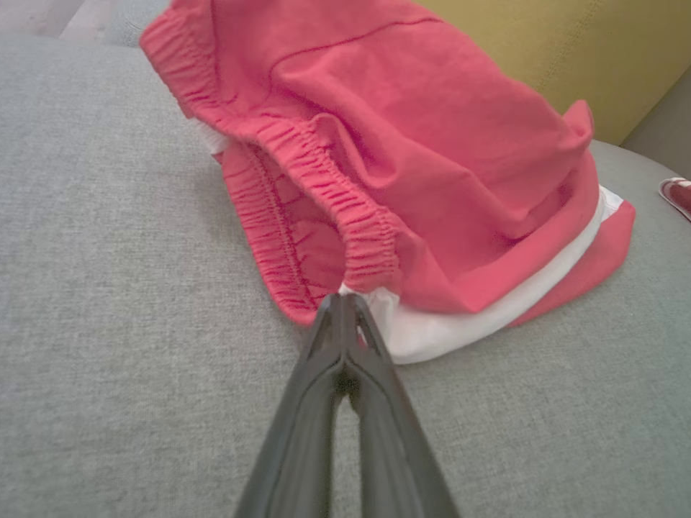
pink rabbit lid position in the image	pink rabbit lid not visible
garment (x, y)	(429, 165)
